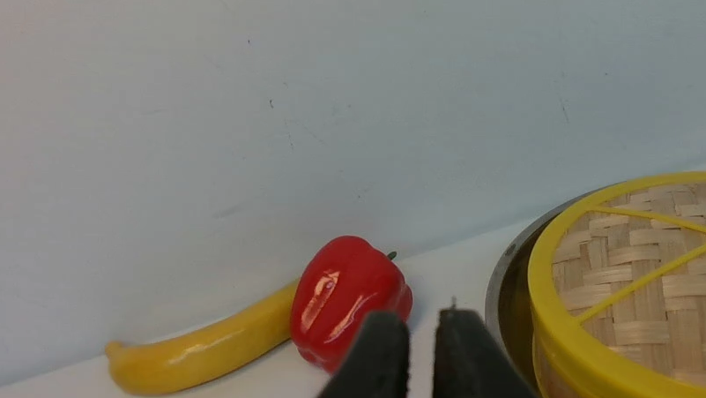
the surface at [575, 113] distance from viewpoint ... 63.0 cm
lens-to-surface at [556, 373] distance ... 41.0 cm
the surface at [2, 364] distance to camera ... 60.3 cm
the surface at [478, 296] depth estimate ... 58.2 cm
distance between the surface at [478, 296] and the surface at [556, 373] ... 17.4 cm
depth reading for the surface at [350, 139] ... 58.8 cm
